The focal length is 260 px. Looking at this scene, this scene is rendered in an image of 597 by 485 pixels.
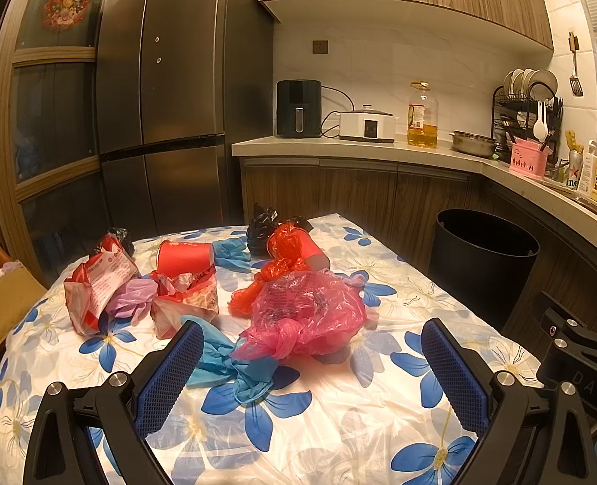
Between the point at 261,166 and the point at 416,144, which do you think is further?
the point at 416,144

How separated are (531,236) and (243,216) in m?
1.052

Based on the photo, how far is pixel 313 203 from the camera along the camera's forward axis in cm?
104.1

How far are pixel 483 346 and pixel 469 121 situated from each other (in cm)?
149.0

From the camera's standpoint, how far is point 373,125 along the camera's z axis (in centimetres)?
106.8

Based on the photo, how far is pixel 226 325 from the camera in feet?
1.016

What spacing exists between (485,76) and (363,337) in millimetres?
1690

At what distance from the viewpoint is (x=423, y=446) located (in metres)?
0.169

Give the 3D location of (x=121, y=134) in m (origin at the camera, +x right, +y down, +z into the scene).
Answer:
(-0.791, -0.481, 0.917)

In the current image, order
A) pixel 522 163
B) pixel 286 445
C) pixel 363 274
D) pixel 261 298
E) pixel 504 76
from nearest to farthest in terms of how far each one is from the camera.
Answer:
pixel 286 445
pixel 261 298
pixel 363 274
pixel 522 163
pixel 504 76

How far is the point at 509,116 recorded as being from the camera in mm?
1017

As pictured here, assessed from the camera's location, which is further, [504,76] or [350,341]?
[504,76]

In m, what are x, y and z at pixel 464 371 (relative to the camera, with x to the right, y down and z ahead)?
(0.054, 0.042, 0.068)

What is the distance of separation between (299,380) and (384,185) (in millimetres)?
857

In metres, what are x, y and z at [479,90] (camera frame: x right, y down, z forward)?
(1.049, -0.916, 1.104)

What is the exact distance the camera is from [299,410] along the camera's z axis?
21.4 centimetres

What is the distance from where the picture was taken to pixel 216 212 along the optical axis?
996 mm

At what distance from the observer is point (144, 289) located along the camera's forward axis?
320 mm

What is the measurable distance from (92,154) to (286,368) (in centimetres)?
143.9

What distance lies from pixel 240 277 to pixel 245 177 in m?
0.730

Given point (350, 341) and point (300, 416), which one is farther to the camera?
point (350, 341)

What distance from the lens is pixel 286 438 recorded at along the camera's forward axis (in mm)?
186

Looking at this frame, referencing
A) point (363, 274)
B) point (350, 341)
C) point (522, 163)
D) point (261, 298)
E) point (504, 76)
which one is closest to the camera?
point (261, 298)
